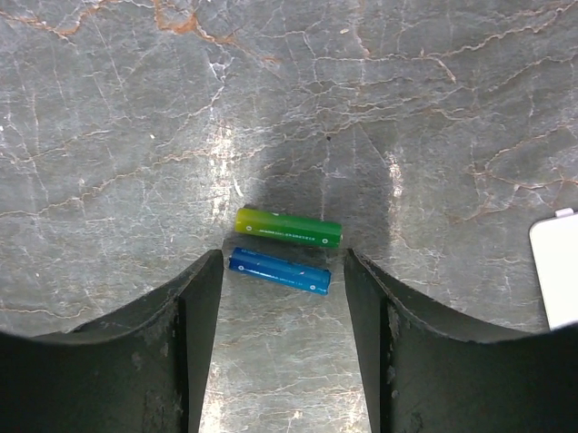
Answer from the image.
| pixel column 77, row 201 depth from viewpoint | 6.2 inches |
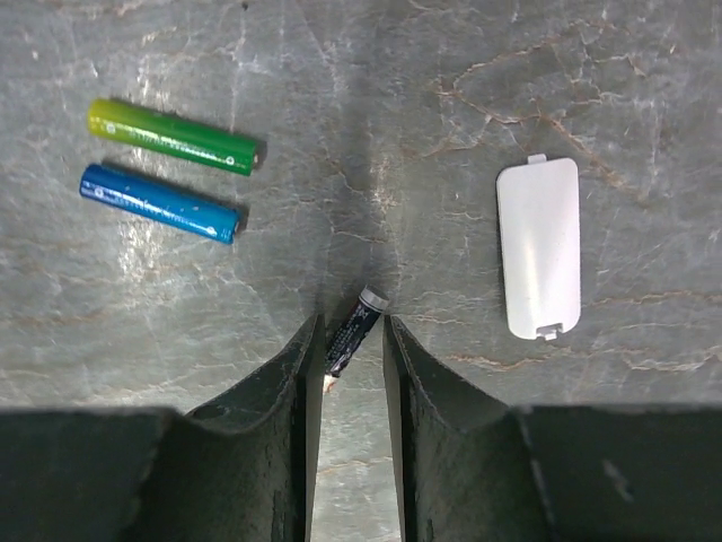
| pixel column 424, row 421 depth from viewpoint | 2.7 inches |
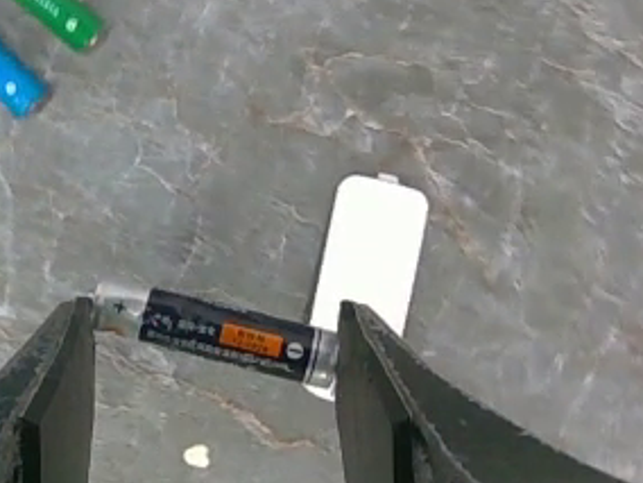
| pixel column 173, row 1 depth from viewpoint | 8.7 inches |
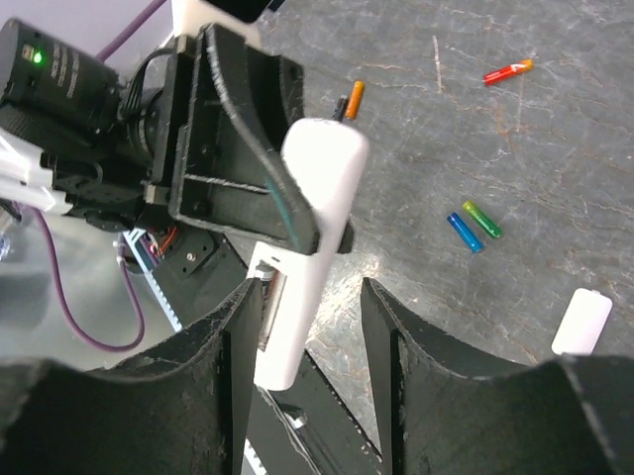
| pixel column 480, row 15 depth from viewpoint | 15.8 inches |
